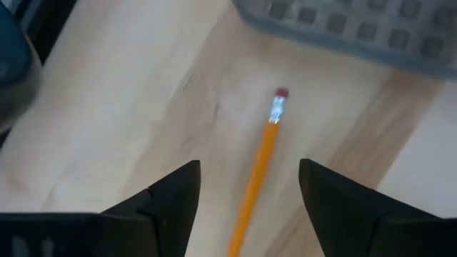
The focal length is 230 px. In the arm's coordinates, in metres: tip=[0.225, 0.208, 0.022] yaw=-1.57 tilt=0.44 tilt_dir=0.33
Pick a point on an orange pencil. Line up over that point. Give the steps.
Orange pencil: at (265, 145)
Where the gripper would land: (254, 165)
Offset right in the image ~ 0.006 m
Offset up in the image ~ 0.012 m
Image right, in the arm's axes = (cos(yaw), sin(yaw)) = (cos(-1.57), sin(-1.57)) = (0.001, -1.000)
Image up, in the arm's axes = (-sin(yaw), cos(yaw)) = (1.000, 0.001)
Move = offset right * image right + offset up * image up = 0.006 * (0.001, -1.000) + 0.012 * (1.000, 0.001) = (0.012, -0.006) m
New position = tip + move = (0.225, 0.208) + (0.012, -0.006) = (0.237, 0.202) m
Distance to move = sqrt(0.012**2 + (-0.006)**2) = 0.013 m
Lined up already (within 0.02 m)? 0.013 < 0.02, so yes
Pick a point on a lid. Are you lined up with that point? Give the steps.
Lid: at (343, 26)
Where the gripper would land: (254, 165)
Offset right in the image ~ 0.050 m
Offset up in the image ~ 0.079 m
Image right, in the arm's axes = (cos(yaw), sin(yaw)) = (cos(-1.57), sin(-1.57)) = (0.001, -1.000)
Image up, in the arm's axes = (-sin(yaw), cos(yaw)) = (1.000, 0.001)
Move = offset right * image right + offset up * image up = 0.050 * (0.001, -1.000) + 0.079 * (1.000, 0.001) = (0.079, -0.050) m
New position = tip + move = (0.225, 0.208) + (0.079, -0.050) = (0.304, 0.158) m
Distance to move = sqrt(0.079**2 + (-0.050)**2) = 0.093 m
Lined up (within 0.02 m)? 0.093 >= 0.02, so no
